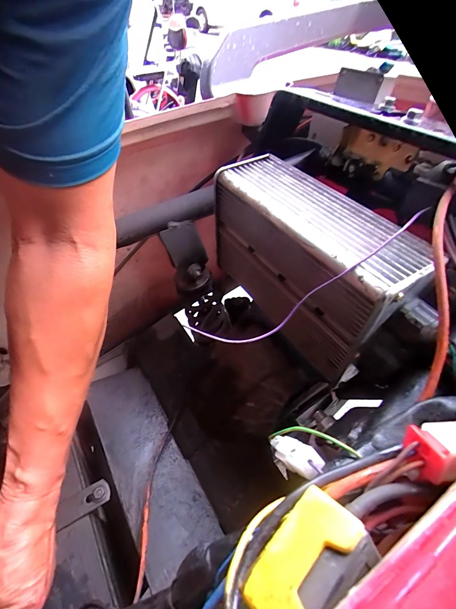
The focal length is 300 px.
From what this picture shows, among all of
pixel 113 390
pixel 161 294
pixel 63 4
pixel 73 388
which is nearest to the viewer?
pixel 63 4

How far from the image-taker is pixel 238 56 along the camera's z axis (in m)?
0.30

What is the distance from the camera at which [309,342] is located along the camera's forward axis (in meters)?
0.23

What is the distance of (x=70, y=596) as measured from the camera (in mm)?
267

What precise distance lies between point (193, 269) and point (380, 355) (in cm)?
21.2

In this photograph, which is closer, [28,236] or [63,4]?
[63,4]

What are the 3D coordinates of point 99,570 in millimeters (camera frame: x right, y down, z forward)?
(-122, 252, 282)

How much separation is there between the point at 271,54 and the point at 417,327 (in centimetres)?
31.5

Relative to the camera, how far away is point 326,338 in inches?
8.07

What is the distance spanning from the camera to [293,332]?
0.24 meters

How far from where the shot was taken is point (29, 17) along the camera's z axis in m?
0.14

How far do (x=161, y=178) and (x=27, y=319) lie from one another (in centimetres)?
22.1

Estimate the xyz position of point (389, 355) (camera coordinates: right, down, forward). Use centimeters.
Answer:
(10.4, 3.2, 19.0)

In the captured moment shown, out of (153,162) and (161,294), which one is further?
(161,294)

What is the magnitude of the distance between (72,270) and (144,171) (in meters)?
0.18

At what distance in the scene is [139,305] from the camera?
49.8 centimetres

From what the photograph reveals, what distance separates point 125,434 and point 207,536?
5.53 inches

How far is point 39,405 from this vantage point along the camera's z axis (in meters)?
0.23

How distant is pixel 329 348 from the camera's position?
208mm

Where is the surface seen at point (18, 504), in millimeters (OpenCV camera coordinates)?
(-163, 155, 230)

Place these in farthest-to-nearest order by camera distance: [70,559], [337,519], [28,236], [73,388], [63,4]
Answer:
[70,559], [73,388], [28,236], [63,4], [337,519]

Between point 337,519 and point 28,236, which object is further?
point 28,236

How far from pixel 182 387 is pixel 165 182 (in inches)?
10.05
